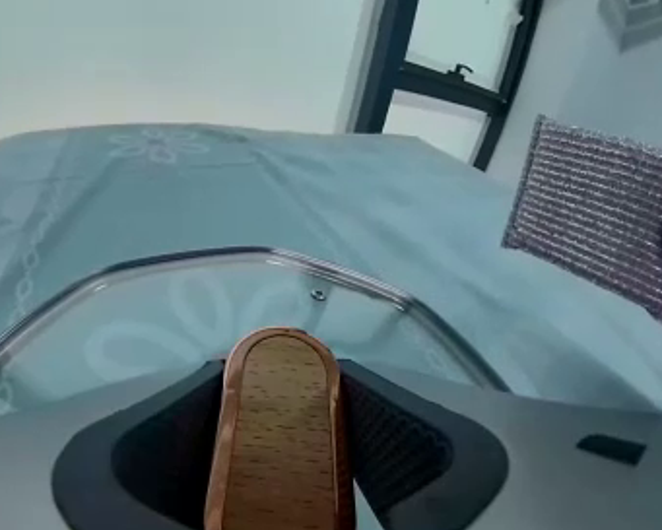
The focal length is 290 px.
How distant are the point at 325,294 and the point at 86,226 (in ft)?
0.694

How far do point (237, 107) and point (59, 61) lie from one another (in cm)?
52.2

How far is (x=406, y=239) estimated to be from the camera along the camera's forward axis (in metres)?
0.308

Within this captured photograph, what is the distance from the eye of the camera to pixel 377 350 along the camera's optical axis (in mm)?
192

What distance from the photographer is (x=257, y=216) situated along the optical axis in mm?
278

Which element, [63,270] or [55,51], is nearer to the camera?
[63,270]

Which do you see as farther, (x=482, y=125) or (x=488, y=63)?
(x=482, y=125)

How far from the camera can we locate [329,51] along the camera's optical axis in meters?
0.790

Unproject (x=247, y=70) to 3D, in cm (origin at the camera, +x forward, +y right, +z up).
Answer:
(71.2, -23.1, 56.3)

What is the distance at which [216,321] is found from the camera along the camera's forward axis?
177mm

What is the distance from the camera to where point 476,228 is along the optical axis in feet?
1.229

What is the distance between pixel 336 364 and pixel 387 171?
412 millimetres

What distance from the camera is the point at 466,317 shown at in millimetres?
236

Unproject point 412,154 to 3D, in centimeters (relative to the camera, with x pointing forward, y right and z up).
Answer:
(59.2, 17.8, 22.9)

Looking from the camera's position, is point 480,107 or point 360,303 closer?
point 360,303

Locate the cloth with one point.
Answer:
(606, 214)

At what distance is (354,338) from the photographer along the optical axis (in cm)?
19.6

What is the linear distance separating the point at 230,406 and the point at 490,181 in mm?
655
